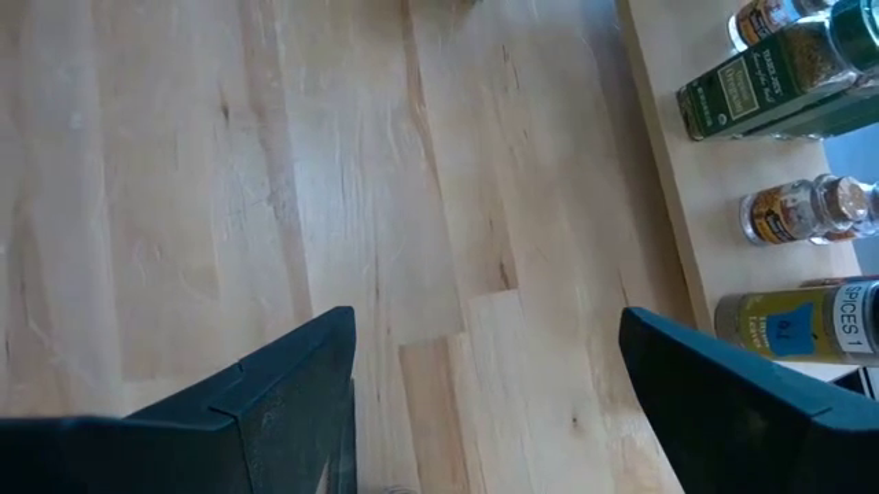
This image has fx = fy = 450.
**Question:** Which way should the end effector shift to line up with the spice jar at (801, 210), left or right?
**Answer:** Right, no doubt.

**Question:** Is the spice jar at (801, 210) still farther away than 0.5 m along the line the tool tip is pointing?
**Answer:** no

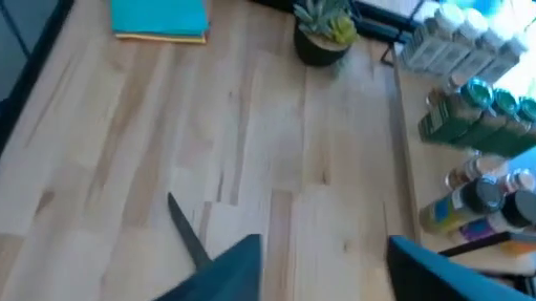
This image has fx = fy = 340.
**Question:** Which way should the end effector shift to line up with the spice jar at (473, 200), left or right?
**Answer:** Right, no doubt.

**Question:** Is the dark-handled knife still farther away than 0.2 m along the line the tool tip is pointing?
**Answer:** yes

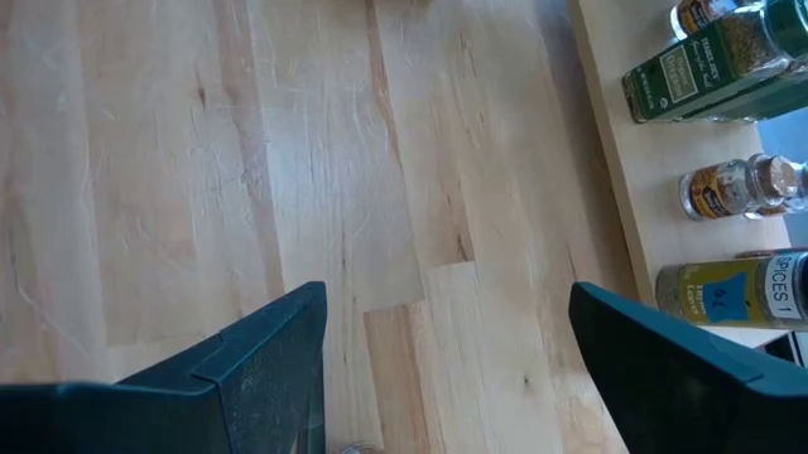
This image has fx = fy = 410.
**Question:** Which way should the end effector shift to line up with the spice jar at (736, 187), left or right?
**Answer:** Right, no doubt.

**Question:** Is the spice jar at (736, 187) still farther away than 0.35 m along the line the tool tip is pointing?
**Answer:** no

